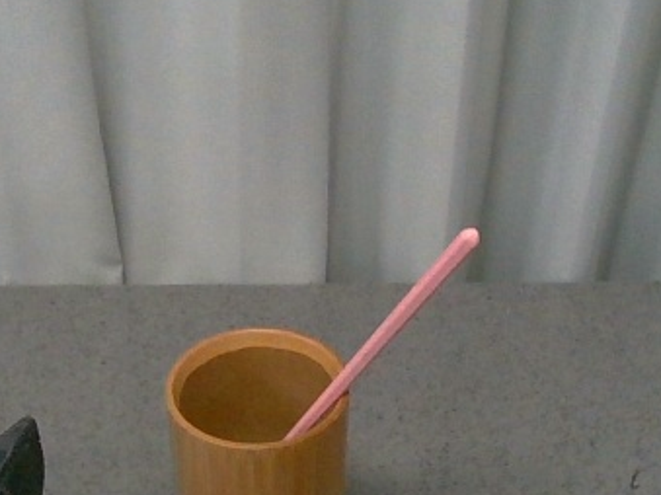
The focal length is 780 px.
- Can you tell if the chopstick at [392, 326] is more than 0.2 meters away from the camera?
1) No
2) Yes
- 2) Yes
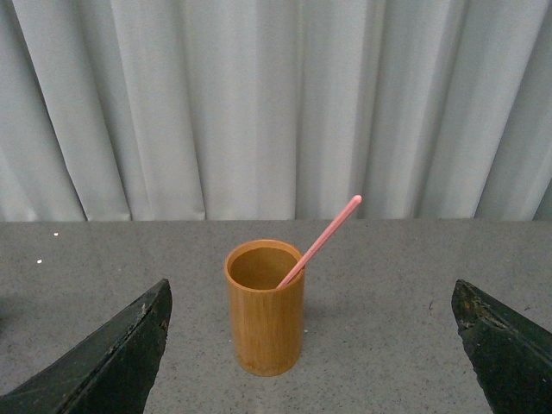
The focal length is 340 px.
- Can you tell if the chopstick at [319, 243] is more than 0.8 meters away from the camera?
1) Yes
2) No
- 2) No
